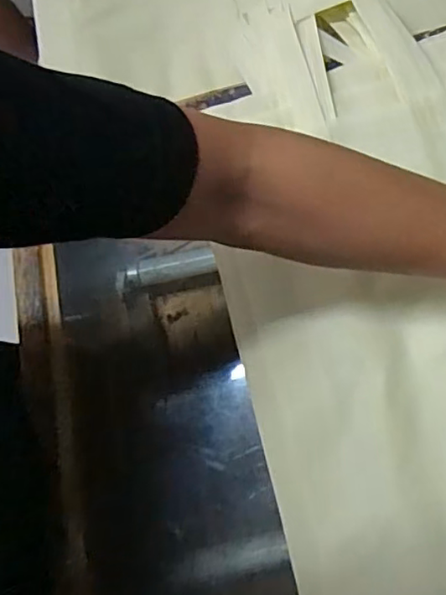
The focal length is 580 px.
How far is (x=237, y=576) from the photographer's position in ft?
1.701

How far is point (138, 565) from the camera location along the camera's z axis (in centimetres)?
53.0

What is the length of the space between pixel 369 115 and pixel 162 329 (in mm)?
298

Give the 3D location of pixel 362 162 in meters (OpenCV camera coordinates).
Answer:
(0.083, -0.081, 0.336)

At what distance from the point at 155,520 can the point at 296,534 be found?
0.150m

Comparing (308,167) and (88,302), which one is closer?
(308,167)

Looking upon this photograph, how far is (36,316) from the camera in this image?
51.7cm

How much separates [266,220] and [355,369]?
163 mm

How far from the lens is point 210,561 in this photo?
1.717 ft

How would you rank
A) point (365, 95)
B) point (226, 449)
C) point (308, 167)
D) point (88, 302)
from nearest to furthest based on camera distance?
1. point (308, 167)
2. point (365, 95)
3. point (226, 449)
4. point (88, 302)

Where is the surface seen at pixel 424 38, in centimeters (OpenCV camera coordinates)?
(18.9, -24.5, 49.8)

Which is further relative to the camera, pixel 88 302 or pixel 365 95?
pixel 88 302

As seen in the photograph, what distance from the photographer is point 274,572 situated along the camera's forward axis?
513 mm

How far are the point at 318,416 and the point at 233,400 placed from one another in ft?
0.388

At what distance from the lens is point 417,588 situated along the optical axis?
1.310 feet

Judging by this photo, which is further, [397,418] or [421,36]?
[421,36]

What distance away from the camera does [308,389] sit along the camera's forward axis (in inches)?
17.79

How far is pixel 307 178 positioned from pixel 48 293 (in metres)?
0.274

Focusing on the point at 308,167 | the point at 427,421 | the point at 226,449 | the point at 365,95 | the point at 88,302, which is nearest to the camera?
the point at 308,167

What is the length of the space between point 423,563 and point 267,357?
0.556ft

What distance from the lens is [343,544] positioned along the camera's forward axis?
42.1 centimetres

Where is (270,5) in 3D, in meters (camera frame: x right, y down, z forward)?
(0.046, -0.308, 0.573)

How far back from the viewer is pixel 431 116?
1.510 ft
